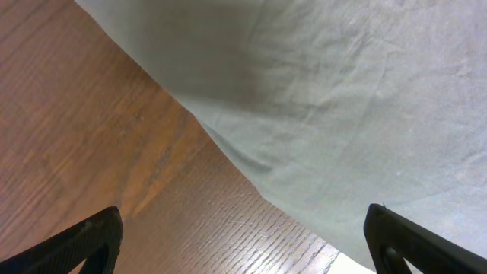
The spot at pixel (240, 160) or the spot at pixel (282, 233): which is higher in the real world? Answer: The one that's higher is the spot at pixel (240, 160).
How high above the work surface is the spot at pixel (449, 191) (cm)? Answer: Measured up from the work surface, the spot at pixel (449, 191) is at 3.1 centimeters.
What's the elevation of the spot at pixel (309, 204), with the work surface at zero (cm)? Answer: The spot at pixel (309, 204) is 3.1 centimeters above the work surface.
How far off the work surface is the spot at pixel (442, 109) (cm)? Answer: Measured up from the work surface, the spot at pixel (442, 109) is at 2.9 centimeters.
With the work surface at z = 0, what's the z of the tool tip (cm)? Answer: The tool tip's height over the work surface is 13.5 centimeters.
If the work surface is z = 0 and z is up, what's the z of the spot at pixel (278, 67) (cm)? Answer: Relative to the work surface, the height of the spot at pixel (278, 67) is 4.1 centimeters.
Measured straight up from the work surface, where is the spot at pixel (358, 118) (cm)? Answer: Relative to the work surface, the height of the spot at pixel (358, 118) is 3.6 centimeters.
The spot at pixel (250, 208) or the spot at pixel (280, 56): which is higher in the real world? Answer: The one that's higher is the spot at pixel (280, 56).
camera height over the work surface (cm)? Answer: The camera is 22.9 centimeters above the work surface.
